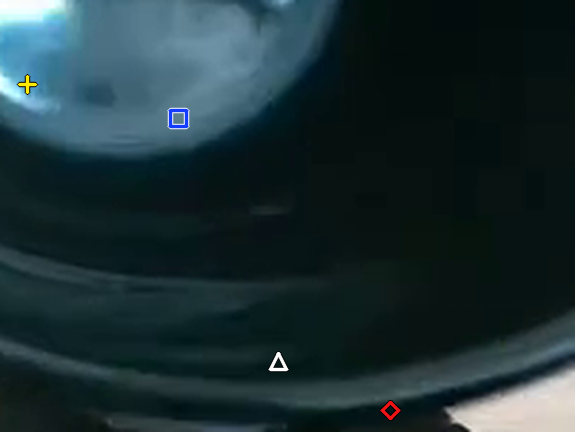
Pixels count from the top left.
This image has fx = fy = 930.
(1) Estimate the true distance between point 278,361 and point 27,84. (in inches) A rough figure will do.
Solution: around 3 in
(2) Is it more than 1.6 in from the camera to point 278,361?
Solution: yes
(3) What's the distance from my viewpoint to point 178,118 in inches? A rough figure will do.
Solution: around 6 in
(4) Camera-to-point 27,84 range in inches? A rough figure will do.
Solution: around 6 in
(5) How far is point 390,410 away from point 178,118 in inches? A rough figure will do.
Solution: around 4 in
